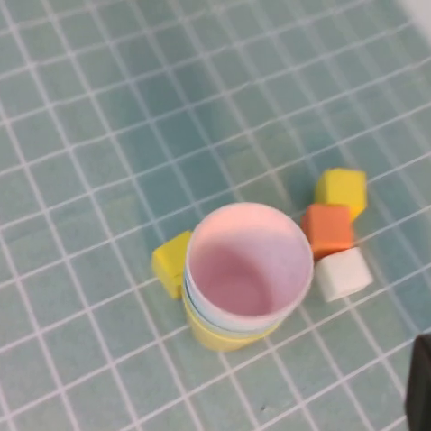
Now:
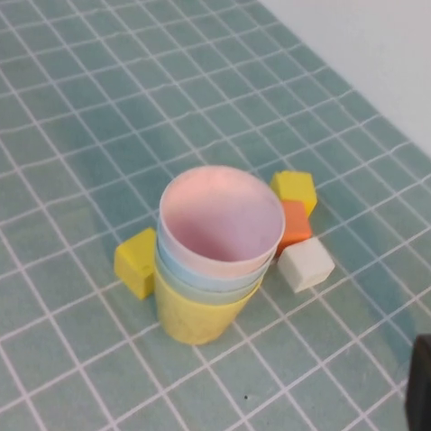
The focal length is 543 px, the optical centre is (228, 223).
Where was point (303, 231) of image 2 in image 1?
[344, 240]
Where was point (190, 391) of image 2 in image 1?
[211, 397]
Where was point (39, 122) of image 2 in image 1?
[93, 92]
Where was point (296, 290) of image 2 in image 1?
[329, 300]
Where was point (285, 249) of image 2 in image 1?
[322, 259]
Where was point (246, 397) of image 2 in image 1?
[263, 408]
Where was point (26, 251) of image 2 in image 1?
[72, 240]
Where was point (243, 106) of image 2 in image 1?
[306, 76]
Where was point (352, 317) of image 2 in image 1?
[382, 333]
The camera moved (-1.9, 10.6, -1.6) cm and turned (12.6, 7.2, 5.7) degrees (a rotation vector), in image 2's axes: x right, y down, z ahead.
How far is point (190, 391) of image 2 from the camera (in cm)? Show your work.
Match in image 1: (211, 397)
Lens distortion: small
Without the rotation = (211, 397) rotated by (-12.6, -7.2, -5.7) degrees = (162, 548)
Shift in y = 548 - 391 = 157 px
Pixels from centre = 548 - 223 = 325 px
Depth = (focal length × move down - pixels from centre × move ahead) / shift = (543 × 10.6 - 325 × (-1.6)) / 157 = (5755.8 - (-520)) / 157 = 6275.8 / 157 = 40.0 cm
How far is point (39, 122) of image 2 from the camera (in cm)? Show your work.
Match in image 1: (93, 92)
Lens distortion: small
Without the rotation = (93, 92) rotated by (-12.6, -7.2, -5.7) degrees = (15, 229)
Shift in y = 229 - 122 = 107 px
Pixels from centre = 229 - 223 = 6 px
Depth = (focal length × move down - pixels from centre × move ahead) / shift = (543 × 10.6 - 6 × (-1.6)) / 107 = (5755.8 - (-9.6)) / 107 = 5765.4 / 107 = 53.9 cm
